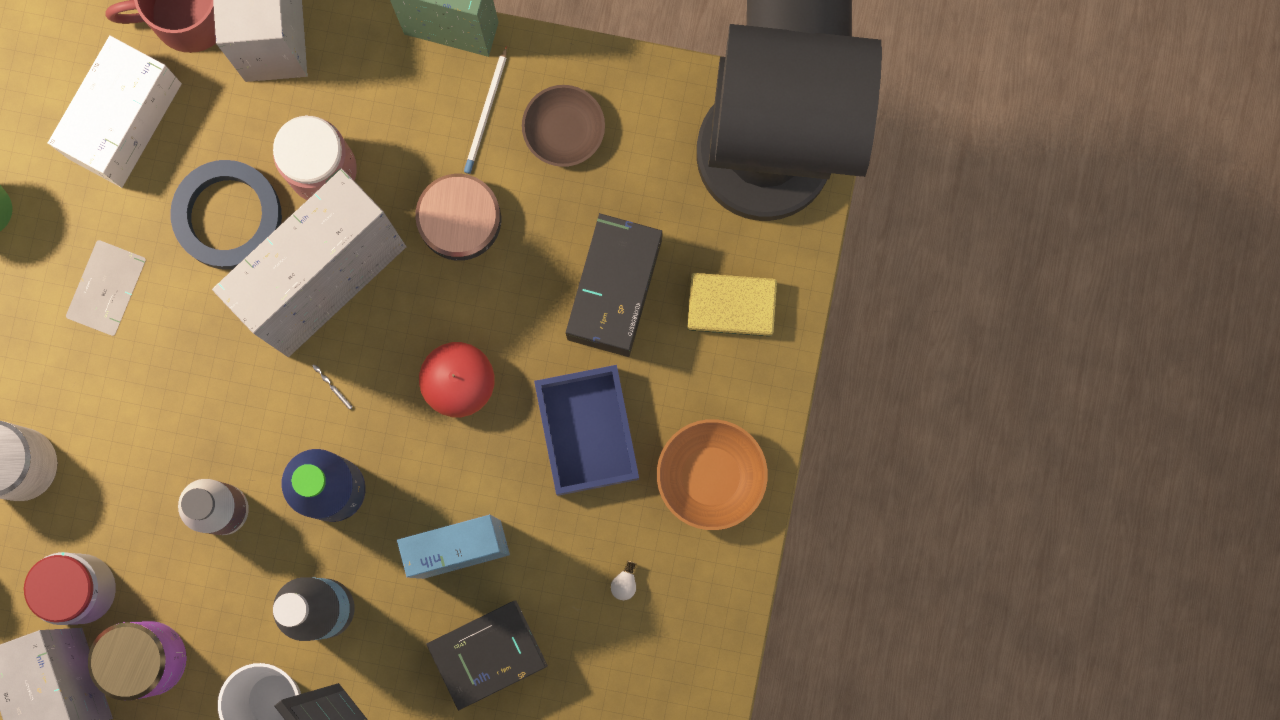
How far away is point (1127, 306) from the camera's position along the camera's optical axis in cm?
323.5

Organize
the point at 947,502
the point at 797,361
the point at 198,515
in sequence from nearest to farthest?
the point at 198,515, the point at 797,361, the point at 947,502

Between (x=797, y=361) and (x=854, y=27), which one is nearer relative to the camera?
(x=797, y=361)

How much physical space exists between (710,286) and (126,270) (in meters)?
0.595

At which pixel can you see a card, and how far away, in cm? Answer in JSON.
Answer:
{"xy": [105, 288], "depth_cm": 230.5}

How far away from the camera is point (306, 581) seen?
83.76 inches

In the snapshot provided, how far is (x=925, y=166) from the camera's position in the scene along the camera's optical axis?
3255mm

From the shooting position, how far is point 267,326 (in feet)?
6.924

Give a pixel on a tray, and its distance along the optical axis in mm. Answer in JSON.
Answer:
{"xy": [586, 430], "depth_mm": 2289}

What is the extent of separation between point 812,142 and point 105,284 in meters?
0.916

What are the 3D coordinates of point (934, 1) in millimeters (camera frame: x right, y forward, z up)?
(426, 3280, 519)

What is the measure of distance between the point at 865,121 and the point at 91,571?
0.948 meters

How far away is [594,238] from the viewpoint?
2.243m

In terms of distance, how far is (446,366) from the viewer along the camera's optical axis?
2230 mm

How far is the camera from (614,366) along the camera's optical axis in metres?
2.263

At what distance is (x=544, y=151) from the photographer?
7.586 feet

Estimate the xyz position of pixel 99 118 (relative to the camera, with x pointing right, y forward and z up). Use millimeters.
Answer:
(-534, 2240, 239)

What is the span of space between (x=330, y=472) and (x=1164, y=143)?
1.588 m

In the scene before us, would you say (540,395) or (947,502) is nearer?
(540,395)
